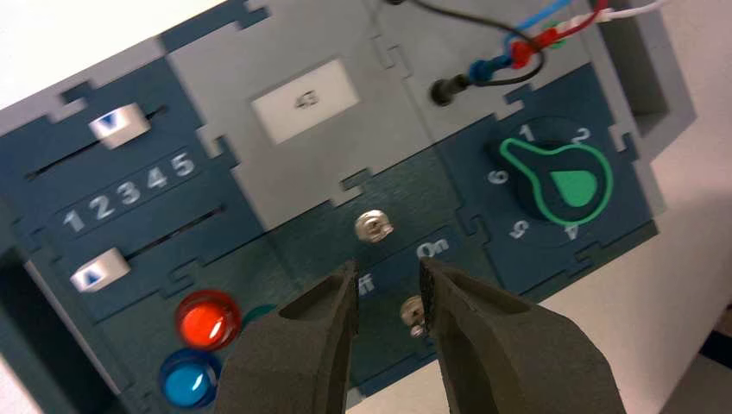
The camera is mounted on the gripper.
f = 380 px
- the top switch located at x=120, y=125 how wide
Answer in centimetres.
- Roughly 1.4 cm
- what is distance of the green knob located at x=565, y=172 to the camera
Answer in centimetres.
- Roughly 18.6 cm
- Estimate the physical length of the top switch located at x=120, y=125 from the picture. Answer in centimetres.
- Roughly 2.3 cm
